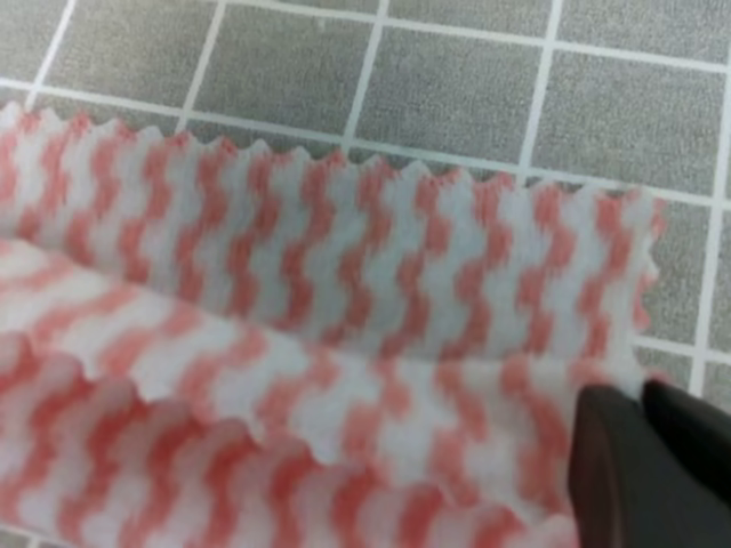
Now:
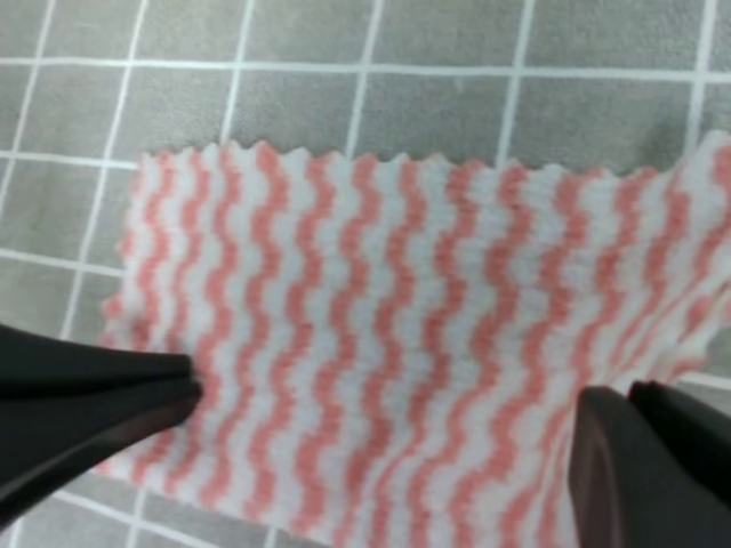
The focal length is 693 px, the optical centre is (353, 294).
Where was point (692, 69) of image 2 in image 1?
[542, 36]
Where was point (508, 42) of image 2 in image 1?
out of view
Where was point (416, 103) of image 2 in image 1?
[275, 37]
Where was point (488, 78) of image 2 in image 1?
[351, 22]
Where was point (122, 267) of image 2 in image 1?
out of view
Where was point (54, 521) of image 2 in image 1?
out of view
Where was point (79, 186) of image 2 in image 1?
out of view
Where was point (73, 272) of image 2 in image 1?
out of view
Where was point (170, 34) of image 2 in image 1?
out of view
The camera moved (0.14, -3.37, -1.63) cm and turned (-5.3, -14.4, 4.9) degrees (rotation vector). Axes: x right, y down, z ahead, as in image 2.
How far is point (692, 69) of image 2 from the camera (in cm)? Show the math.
Match in image 1: (542, 36)
Lens distortion: small
With the camera's turn undone = (542, 36) rotated by (5.3, 14.4, -4.9) degrees = (731, -99)
Disparity in y = -99 - 69 = -168 px
Pixels from centre = -99 - 294 = -393 px
Depth = (focal length * move down - pixels from centre * move ahead) / disparity = (693 * (-3.37) - (-393) * (-1.63)) / (-168) = (-2335.41 - 640.59) / (-168) = -2976 / (-168) = 17.7 cm
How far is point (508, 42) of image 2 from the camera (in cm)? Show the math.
Match in image 1: out of view, so can't triangulate
Estimated depth ≈ 19.8 cm
